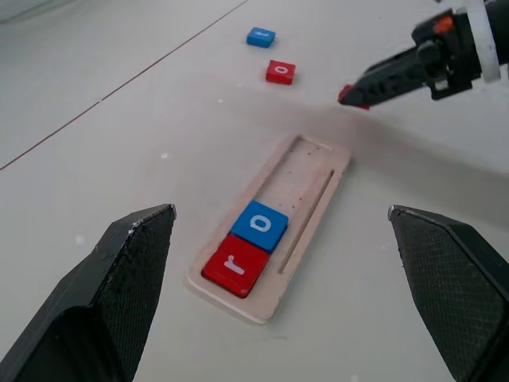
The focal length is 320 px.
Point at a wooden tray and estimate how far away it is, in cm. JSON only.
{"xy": [297, 182], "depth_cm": 25.0}
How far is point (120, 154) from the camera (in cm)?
25.9
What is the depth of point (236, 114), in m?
0.302
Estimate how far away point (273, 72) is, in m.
0.340
